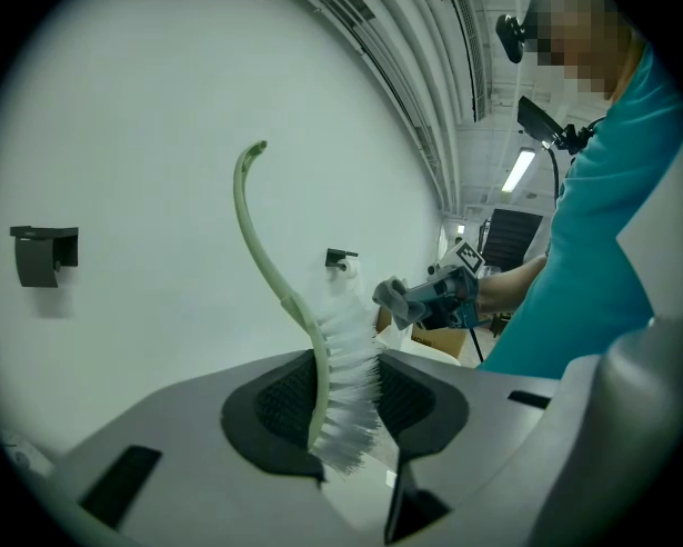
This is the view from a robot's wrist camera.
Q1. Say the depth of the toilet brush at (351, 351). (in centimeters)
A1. ~9.6 centimeters

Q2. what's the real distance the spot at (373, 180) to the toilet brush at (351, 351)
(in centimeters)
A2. ~129.1 centimeters

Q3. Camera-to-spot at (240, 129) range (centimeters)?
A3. ~41.3 centimeters

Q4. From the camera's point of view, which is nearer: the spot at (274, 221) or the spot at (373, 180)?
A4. The spot at (274, 221)

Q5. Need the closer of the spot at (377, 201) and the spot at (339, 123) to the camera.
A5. The spot at (339, 123)

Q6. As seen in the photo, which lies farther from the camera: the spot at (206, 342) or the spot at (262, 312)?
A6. The spot at (262, 312)

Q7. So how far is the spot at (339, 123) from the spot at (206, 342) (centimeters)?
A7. ~121.9 centimeters

